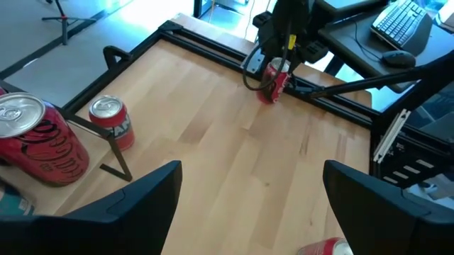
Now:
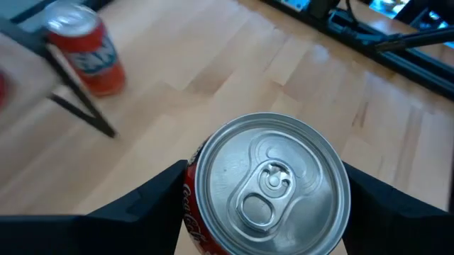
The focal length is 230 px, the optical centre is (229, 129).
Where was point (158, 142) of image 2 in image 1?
hidden
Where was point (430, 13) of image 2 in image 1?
[348, 68]
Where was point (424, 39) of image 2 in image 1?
[337, 90]
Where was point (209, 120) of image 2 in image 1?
[198, 160]
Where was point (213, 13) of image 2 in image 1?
[191, 80]
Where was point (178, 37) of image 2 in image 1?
[168, 101]
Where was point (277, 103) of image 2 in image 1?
[245, 142]
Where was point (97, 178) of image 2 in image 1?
hidden
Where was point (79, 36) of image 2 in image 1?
[112, 116]
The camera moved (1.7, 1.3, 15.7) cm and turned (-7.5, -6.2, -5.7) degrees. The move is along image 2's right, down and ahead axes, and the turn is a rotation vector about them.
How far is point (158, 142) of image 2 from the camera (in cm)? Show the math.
Same point in image 1: hidden, so can't triangulate
Depth by eye ≈ 34.7 cm
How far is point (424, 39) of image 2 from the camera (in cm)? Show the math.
Same point in image 1: (337, 90)
Lens distortion: small
With the camera's turn undone = (337, 90) rotated by (7.5, 6.2, 5.7) degrees = (378, 68)
Parallax in x = 378 − 424 = -46 px
Pixels from centre = 378 − 229 = 149 px
Depth = (focal length × move right − pixels from centre × move ahead) ÷ parallax = (230 × 1.7 − 149 × 15.7) ÷ (-46) = (391 − 2339.3) ÷ (-46) = -1948.3 ÷ (-46) = 42.4 cm
